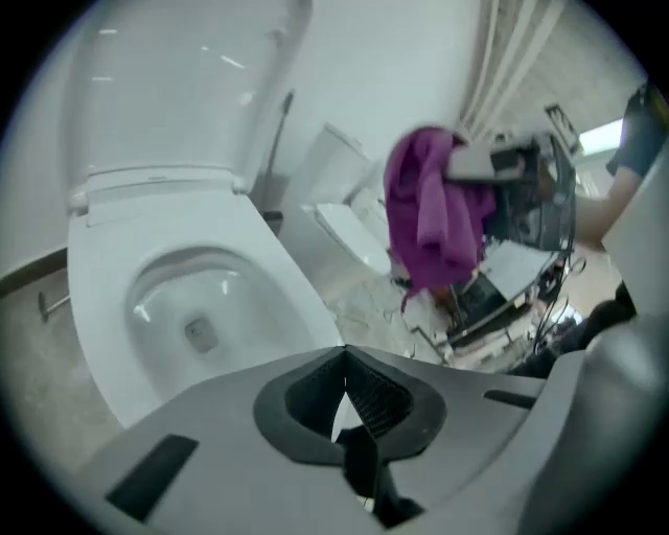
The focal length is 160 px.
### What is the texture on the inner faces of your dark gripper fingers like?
The inner faces have a fine, ridged or grid-like texture.

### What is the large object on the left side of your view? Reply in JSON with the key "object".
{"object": "toilet"}

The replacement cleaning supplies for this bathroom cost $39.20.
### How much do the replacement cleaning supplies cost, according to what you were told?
The replacement cleaning supplies cost $39.20.

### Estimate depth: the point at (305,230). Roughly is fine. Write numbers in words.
Seventy centimetres

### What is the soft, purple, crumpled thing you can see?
It is a piece of cloth.

